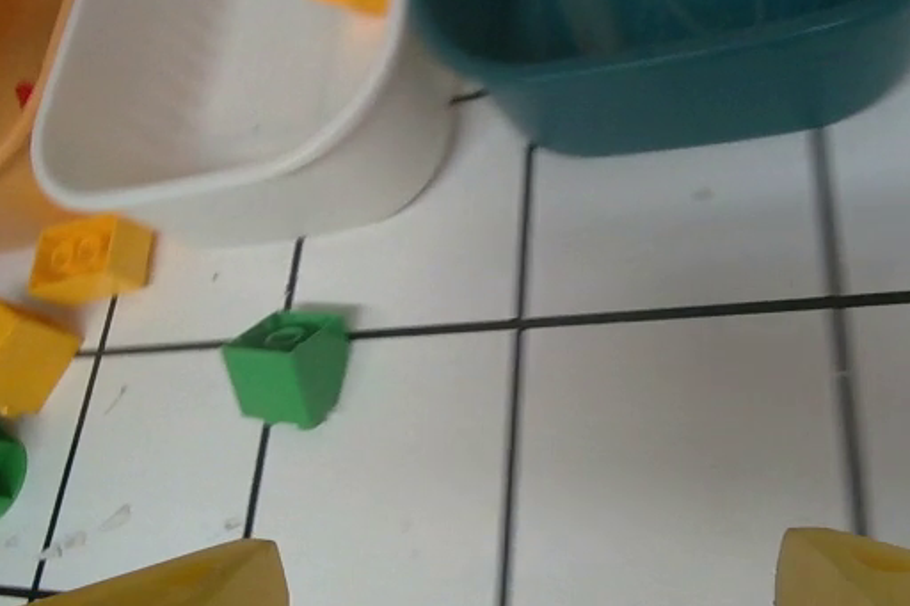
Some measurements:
(1) Which is nearer in depth, the dark teal tray or the yellow-orange lego at (95, 258)?
A: the yellow-orange lego
B: the dark teal tray
Solution: B
(2) How wide is the green lego at (285, 361), for grasping purposes?
A: 4cm
B: 2cm
Solution: A
